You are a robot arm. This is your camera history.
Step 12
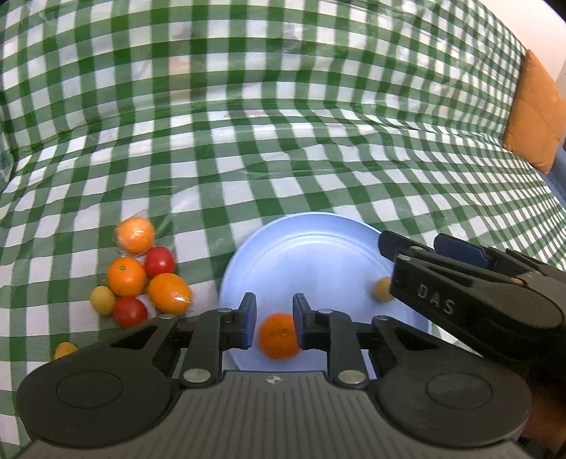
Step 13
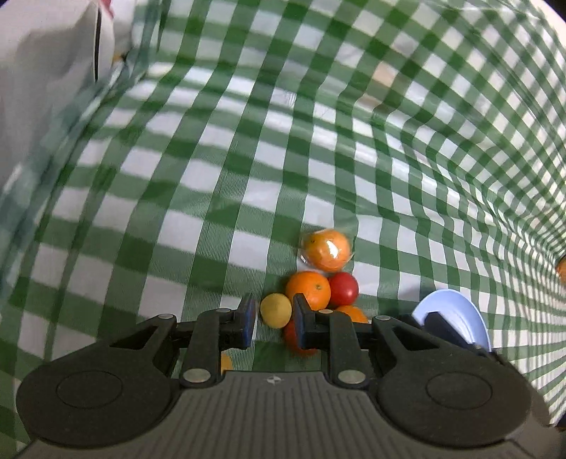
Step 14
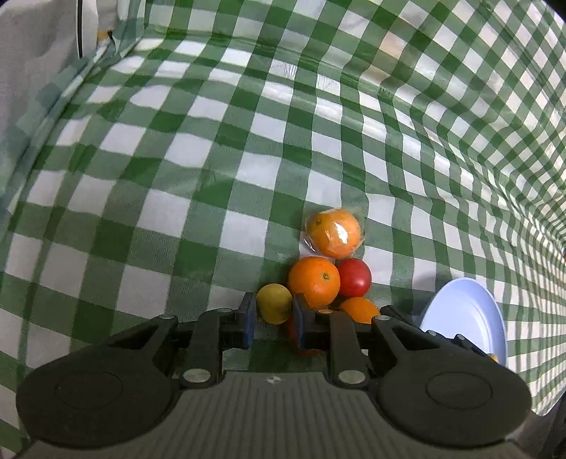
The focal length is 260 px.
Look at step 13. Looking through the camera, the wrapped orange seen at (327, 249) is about 22 centimeters away.
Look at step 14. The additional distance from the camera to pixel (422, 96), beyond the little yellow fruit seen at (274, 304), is 16 centimeters.
